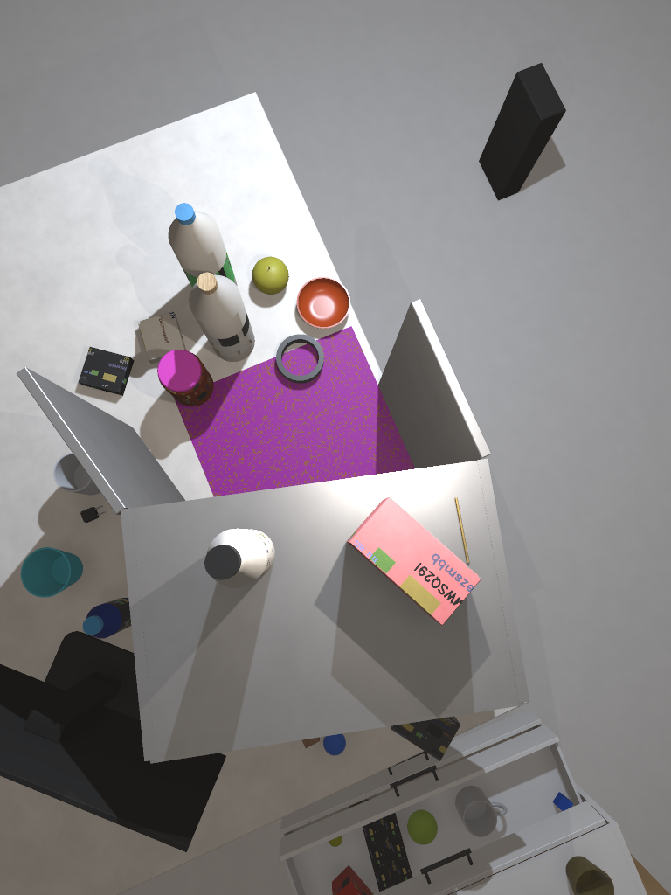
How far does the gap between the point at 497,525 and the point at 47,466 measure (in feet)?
2.97

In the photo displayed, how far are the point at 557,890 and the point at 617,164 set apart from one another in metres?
2.34

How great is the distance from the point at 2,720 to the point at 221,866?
144.0cm

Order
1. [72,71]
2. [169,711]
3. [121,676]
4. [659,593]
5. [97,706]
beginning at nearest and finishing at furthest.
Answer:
[169,711]
[97,706]
[121,676]
[659,593]
[72,71]

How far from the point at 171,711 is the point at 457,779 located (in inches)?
44.81

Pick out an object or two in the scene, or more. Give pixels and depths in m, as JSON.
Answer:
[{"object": "plug", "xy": [90, 514], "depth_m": 1.222}]

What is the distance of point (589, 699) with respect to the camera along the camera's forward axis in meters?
2.11

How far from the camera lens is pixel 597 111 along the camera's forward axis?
2398 mm

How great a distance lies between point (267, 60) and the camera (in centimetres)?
239.1

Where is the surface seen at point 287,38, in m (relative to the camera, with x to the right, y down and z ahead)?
(-0.182, -1.560, 2.406)

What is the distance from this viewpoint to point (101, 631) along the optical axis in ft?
3.51

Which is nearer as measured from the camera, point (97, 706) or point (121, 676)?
point (97, 706)

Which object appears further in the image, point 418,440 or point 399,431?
point 399,431

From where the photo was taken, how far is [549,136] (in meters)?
2.00

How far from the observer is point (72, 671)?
3.908ft

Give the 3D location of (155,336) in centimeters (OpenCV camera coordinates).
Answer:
(-36.1, -22.4, 126.6)

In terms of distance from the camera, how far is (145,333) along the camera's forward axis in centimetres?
126.6

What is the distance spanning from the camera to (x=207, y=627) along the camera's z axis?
30.06 inches
